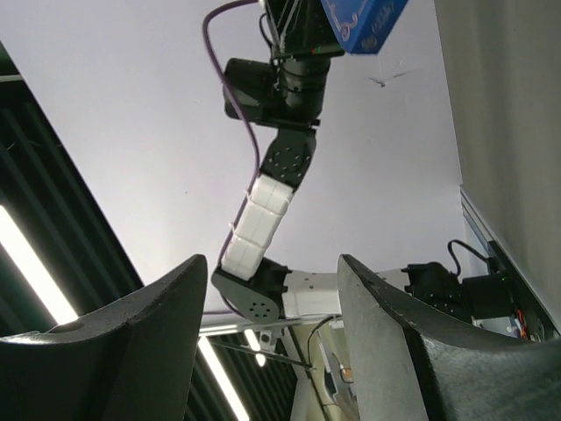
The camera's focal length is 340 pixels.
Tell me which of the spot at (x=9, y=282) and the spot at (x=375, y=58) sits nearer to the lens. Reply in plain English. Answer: The spot at (x=375, y=58) sits closer.
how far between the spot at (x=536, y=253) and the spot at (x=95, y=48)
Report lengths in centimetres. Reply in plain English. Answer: 90.5 cm or so.
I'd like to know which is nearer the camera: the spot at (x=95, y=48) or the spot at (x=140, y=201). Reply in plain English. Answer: Closer: the spot at (x=95, y=48)
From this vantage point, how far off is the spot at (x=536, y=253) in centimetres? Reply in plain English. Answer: Somewhere near 39.2 cm.
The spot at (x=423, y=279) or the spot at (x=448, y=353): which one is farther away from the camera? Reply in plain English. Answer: The spot at (x=423, y=279), I'd say.
